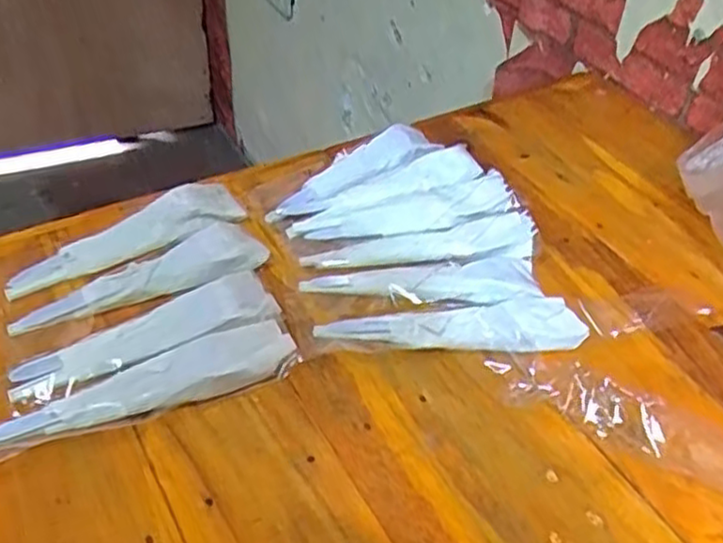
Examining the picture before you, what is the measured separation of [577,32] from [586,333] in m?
0.369

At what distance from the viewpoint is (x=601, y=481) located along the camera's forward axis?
1.211 ft

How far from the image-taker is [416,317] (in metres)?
0.426

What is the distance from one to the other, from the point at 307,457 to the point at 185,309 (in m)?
0.115

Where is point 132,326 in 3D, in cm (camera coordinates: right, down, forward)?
(-13.1, 3.2, 40.4)

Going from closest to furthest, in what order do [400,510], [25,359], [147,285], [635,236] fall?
[400,510]
[25,359]
[147,285]
[635,236]

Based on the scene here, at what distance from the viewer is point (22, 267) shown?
45.0 centimetres

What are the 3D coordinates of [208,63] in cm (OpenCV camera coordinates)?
(-34.3, -46.7, 158.1)

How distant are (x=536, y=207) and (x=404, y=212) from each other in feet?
0.342

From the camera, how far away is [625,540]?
13.68 inches

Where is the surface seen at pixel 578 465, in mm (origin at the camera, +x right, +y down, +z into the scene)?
(115, 103, 374)

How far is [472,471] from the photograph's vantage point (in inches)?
14.65

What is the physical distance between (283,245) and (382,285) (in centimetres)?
7.6

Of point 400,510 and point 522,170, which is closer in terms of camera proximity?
point 400,510

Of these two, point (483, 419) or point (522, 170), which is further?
point (522, 170)

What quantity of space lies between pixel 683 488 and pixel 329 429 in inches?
7.40

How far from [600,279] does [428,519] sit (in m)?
0.215

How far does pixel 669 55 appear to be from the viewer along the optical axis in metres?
0.594

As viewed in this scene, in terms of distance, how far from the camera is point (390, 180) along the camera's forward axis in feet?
1.679

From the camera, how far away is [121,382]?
37.7 centimetres

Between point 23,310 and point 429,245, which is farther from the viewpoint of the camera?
point 429,245

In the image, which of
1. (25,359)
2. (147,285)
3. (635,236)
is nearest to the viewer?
(25,359)

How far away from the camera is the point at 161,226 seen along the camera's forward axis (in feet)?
1.510
